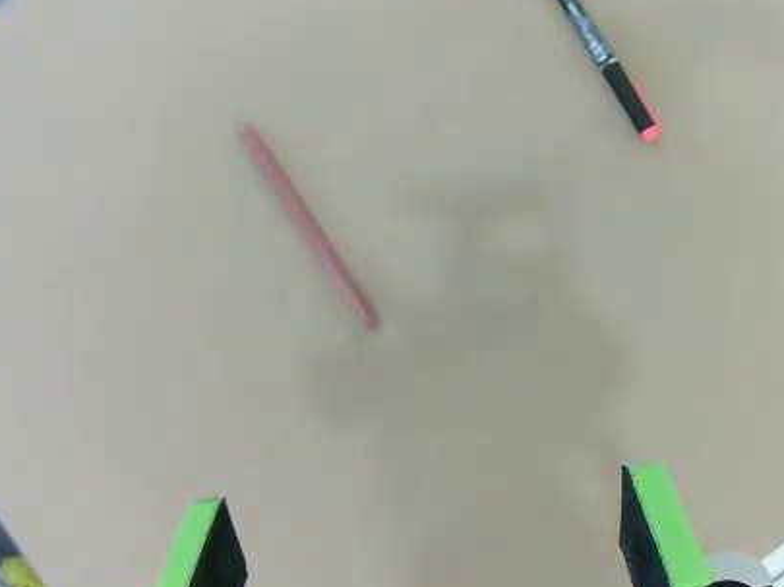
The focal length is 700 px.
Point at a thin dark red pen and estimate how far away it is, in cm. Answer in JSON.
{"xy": [308, 225], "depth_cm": 39.8}
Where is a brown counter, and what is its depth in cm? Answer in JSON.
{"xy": [724, 270], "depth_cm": 37.6}
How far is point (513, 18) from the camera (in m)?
0.381
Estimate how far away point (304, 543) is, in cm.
41.2
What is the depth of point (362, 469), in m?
0.406
